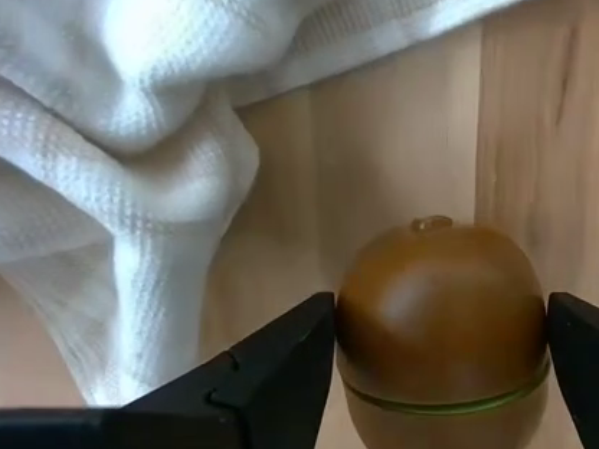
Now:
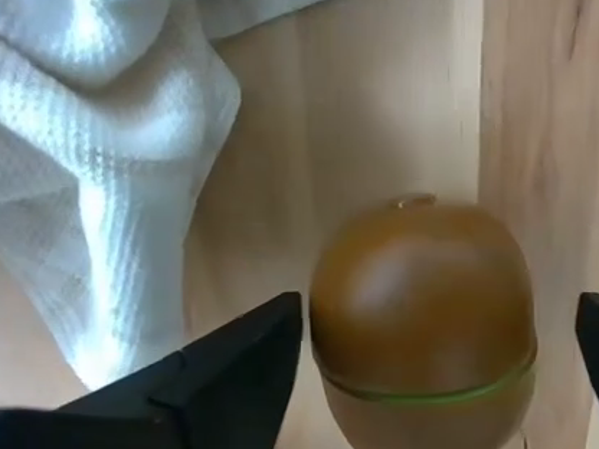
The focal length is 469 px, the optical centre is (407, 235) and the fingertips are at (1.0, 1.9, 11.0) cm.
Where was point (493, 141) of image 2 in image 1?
[487, 195]
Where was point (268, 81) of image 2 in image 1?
[283, 142]
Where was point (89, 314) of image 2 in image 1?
[110, 356]
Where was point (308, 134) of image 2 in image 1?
[319, 191]
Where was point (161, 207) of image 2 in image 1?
[189, 263]
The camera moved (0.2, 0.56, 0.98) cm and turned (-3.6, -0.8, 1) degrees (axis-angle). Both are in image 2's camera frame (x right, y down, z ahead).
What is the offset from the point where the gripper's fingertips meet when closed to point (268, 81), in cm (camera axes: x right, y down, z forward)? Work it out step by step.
Match in image 1: (283, 142)
Lens distortion: small
Without the rotation = (283, 142) rotated by (3.6, 0.8, -1) degrees = (286, 114)
Shift in y = 114 - 81 = 33 px
Pixels from centre = 114 - 235 = -121 px
Depth = (focal length * move down - pixels from centre * move ahead) / shift = (469 * 0.56 - (-121) * 0.98) / 33 = (262.64 - (-118.58)) / 33 = 381.22 / 33 = 11.6 cm
Right of the camera = (x - centre x) * depth / focal length = (268 - 407) * 11.6 / 469 = -3.4 cm
Down from the camera = (y - centre y) * depth / focal length = (81 - 235) * 11.6 / 469 = -3.8 cm
Offset = (right, down, depth) - fingertips = (-3.4, -3.8, 11.6) - (1.0, 1.9, 11.0) = (-4.4, -5.7, 0.6) cm
Would closing now pinch that exact spot? no
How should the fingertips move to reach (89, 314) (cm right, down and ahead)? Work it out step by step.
Match in image 1: (110, 356)
Lens distortion: small
Without the rotation = (110, 356) rotated by (3.6, 0.8, -1) degrees = (125, 329)
Shift in x = 125 - 89 = 36 px
Pixels from centre = 125 - 407 = -282 px
Depth = (focal length * move right - pixels from centre * move ahead) / shift = (469 * 0.2 - (-282) * 0.98) / 36 = (93.8 - (-276.36)) / 36 = 370.16 / 36 = 10.3 cm
Right of the camera = (x - centre x) * depth / focal length = (89 - 407) * 10.3 / 469 = -7.0 cm
Down from the camera = (y - centre y) * depth / focal length = (314 - 235) * 10.3 / 469 = 1.7 cm
Offset = (right, down, depth) - fingertips = (-7.0, 1.7, 10.3) - (1.0, 1.9, 11.0) = (-8.0, -0.2, -0.7) cm
Would closing now pinch that exact spot? no
